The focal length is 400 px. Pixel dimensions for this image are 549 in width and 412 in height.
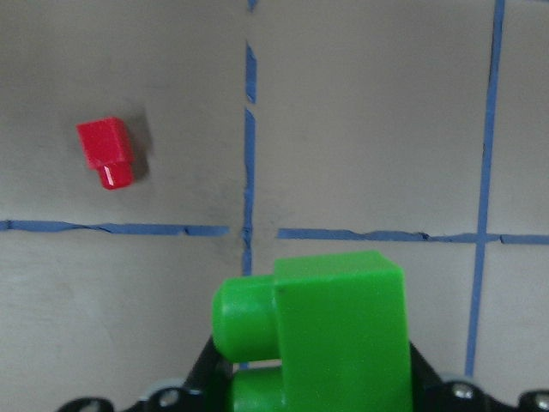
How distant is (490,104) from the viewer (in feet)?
1.293

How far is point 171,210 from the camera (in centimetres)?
37.1

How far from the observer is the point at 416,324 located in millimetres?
413

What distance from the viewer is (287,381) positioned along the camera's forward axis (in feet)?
0.374

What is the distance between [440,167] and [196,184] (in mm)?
239

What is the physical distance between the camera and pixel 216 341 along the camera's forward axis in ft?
0.421

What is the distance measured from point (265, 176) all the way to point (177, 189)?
82mm

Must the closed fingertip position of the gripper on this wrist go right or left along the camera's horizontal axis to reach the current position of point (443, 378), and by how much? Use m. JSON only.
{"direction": "right", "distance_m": 0.035}

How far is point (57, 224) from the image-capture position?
361 millimetres

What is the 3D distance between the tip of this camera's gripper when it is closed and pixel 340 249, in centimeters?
23.9

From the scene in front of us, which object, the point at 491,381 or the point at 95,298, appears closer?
the point at 95,298

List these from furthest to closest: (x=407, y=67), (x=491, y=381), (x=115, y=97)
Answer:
1. (x=491, y=381)
2. (x=407, y=67)
3. (x=115, y=97)

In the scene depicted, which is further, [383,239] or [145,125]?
[383,239]

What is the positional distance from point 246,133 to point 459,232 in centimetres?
23.6

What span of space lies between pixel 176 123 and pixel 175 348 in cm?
21.5

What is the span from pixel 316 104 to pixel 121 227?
0.215m

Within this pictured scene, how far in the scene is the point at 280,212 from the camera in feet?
1.257

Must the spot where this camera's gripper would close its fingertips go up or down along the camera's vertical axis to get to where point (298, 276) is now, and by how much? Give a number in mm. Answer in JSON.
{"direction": "up", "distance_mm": 38}

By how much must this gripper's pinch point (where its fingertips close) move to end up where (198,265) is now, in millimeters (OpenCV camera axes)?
(-86, -1, 220)

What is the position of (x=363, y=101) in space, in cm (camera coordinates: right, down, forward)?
(8.3, -9.9, 37.9)

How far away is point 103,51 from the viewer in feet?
1.144

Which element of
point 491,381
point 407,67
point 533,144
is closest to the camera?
point 407,67

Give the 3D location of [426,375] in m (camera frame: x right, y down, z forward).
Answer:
(0.042, 0.048, 0.112)

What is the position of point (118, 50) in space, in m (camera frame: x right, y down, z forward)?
(-0.138, -0.137, 0.350)

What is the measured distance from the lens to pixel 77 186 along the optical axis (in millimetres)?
360

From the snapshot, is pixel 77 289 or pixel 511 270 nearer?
pixel 77 289

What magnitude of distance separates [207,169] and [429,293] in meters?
0.257
